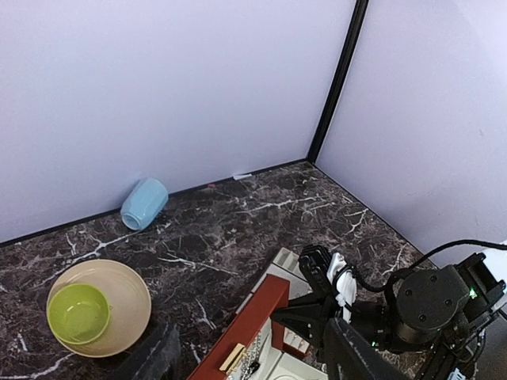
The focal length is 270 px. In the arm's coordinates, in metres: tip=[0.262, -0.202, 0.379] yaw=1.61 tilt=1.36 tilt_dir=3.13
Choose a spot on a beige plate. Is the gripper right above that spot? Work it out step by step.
Beige plate: at (123, 288)
Spot straight below the gripper: below the picture
Error right in the picture ~ -0.171 m
Error up in the picture ~ 0.215 m
Picture right, in the arm's axes = (cos(yaw), sin(yaw)) = (cos(1.61), sin(1.61)) = (-0.039, 0.999)
Picture up, in the arm's axes = (-sin(yaw), cos(yaw)) = (-0.999, -0.039)
Move = error right * picture right + error up * picture up = -0.171 * (-0.039, 0.999) + 0.215 * (-0.999, -0.039) = (-0.208, -0.179) m
New position = tip + move = (0.262, -0.202) + (-0.208, -0.179) = (0.054, -0.381) m
Distance to move = sqrt((-0.208)**2 + (-0.179)**2) = 0.274 m
Lined up (within 0.02 m)? 0.274 >= 0.02, so no
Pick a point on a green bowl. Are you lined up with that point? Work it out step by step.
Green bowl: at (78, 313)
Spot straight below the gripper: below the picture
Error right in the picture ~ -0.238 m
Error up in the picture ~ 0.137 m
Picture right, in the arm's axes = (cos(yaw), sin(yaw)) = (cos(1.61), sin(1.61)) = (-0.039, 0.999)
Picture up, in the arm's axes = (-sin(yaw), cos(yaw)) = (-0.999, -0.039)
Move = error right * picture right + error up * picture up = -0.238 * (-0.039, 0.999) + 0.137 * (-0.999, -0.039) = (-0.128, -0.243) m
New position = tip + move = (0.262, -0.202) + (-0.128, -0.243) = (0.134, -0.445) m
Distance to move = sqrt((-0.128)**2 + (-0.243)**2) = 0.275 m
Lined up (within 0.02 m)? 0.275 >= 0.02, so no
